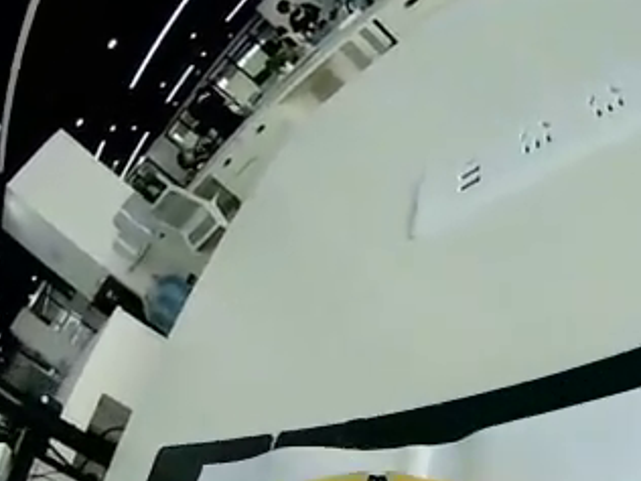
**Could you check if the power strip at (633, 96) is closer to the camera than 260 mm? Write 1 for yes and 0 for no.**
1

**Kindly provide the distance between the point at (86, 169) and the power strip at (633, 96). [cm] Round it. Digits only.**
490

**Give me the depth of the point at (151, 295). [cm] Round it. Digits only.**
372

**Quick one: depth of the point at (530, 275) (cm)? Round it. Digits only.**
15

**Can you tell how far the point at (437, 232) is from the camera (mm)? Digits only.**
215

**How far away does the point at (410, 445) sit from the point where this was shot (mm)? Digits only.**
135

